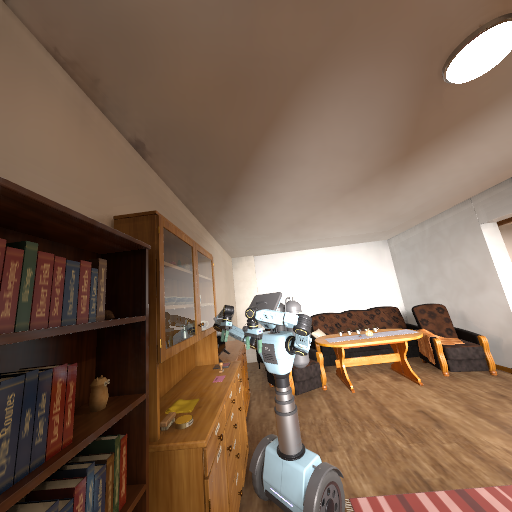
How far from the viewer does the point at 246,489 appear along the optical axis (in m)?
1.579

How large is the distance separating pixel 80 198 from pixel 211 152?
95.8 cm

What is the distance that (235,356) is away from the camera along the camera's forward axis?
97.28 inches

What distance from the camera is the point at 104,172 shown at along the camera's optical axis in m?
1.159

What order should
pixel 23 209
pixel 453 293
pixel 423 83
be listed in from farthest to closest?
pixel 453 293 → pixel 423 83 → pixel 23 209

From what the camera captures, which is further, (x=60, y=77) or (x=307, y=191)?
(x=307, y=191)

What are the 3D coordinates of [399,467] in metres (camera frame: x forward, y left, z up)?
(1.614, -1.120, -1.651)

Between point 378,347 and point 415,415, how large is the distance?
1689 mm

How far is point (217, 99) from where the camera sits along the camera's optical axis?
1202mm

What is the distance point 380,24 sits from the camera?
94.5cm

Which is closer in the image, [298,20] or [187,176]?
[298,20]

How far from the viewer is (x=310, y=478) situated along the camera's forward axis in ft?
3.982

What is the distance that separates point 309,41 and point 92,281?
1.398 m

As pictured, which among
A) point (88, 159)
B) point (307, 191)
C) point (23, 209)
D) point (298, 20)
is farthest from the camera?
point (307, 191)

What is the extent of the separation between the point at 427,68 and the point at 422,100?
0.244m

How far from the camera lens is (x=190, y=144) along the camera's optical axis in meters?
1.508

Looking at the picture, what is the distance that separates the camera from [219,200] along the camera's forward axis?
2362 millimetres

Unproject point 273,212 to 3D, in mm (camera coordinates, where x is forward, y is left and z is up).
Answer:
(2861, -242, 602)

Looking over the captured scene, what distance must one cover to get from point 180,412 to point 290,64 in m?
1.956

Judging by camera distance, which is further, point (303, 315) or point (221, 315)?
point (221, 315)

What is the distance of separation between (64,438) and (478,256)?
4710 mm

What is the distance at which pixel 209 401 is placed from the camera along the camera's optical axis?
1.251 meters

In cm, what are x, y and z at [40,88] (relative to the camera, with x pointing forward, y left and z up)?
(85.2, 88.7, 69.0)
